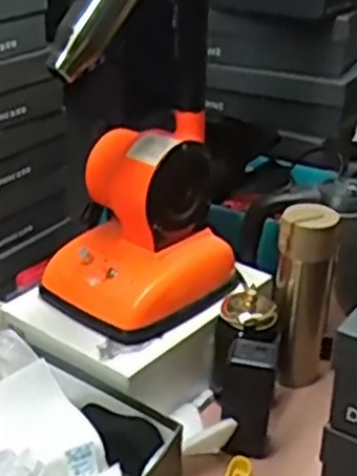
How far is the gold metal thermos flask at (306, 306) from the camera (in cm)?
97.3
